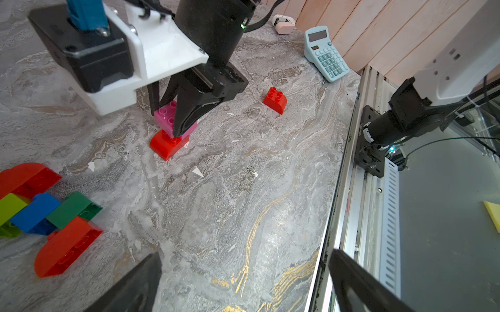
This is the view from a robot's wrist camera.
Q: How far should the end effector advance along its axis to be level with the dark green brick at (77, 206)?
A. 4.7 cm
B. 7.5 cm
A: B
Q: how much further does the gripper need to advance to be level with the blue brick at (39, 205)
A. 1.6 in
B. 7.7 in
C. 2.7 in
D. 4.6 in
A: C
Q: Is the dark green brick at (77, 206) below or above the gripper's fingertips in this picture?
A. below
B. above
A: B
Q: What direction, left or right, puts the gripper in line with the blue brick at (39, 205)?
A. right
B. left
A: B
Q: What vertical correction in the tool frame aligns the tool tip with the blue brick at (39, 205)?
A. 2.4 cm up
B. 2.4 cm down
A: B
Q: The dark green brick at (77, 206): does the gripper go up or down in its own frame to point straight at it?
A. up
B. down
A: B
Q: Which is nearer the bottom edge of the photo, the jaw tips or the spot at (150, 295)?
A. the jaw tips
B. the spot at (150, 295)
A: B
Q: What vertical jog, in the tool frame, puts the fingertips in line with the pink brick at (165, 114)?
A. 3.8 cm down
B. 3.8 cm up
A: B
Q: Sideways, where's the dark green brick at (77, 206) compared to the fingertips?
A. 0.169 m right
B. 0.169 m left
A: B
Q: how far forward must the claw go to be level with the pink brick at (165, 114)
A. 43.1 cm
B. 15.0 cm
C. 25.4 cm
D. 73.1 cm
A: B
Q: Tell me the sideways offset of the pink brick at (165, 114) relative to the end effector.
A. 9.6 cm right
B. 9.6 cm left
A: B
